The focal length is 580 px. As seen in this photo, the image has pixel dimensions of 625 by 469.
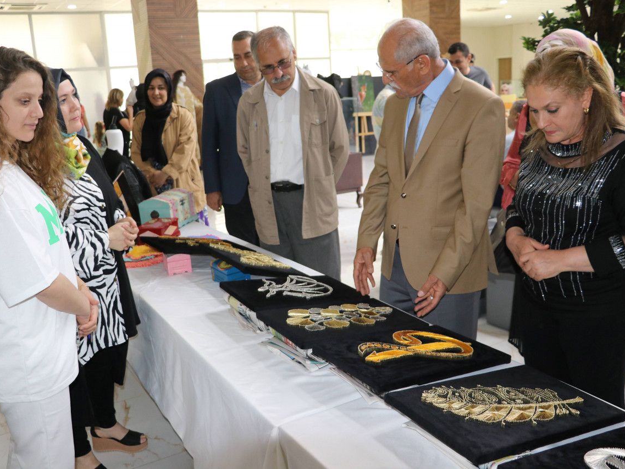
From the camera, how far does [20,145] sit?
1.45 metres

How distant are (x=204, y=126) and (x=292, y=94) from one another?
0.71m

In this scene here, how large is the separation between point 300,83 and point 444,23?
6.24 meters

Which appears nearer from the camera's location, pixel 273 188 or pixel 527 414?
pixel 527 414

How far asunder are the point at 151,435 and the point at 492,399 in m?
1.66

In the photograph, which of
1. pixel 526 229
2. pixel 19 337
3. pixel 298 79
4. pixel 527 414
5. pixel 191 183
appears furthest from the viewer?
pixel 191 183

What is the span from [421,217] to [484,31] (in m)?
22.1

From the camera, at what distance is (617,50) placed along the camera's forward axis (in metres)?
3.04

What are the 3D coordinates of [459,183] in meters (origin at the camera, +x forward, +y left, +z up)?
(1.76, -0.44, 0.15)

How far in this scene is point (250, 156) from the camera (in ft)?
9.02

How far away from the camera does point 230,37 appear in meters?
14.2

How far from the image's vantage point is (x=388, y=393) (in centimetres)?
111

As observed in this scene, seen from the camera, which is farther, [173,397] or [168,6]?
[168,6]

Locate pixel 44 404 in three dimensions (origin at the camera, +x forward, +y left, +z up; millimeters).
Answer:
(1349, 635, -404)

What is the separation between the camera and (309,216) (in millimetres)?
2643

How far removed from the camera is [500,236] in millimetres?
2730

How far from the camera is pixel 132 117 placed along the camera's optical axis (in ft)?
22.6

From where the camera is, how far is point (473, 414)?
3.36 feet

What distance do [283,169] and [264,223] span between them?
0.89 feet

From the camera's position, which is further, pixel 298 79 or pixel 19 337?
pixel 298 79

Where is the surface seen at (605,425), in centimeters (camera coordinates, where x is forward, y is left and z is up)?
(102, -51, -33)

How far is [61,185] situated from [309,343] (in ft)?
2.59

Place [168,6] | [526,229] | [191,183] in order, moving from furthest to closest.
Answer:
[168,6]
[191,183]
[526,229]
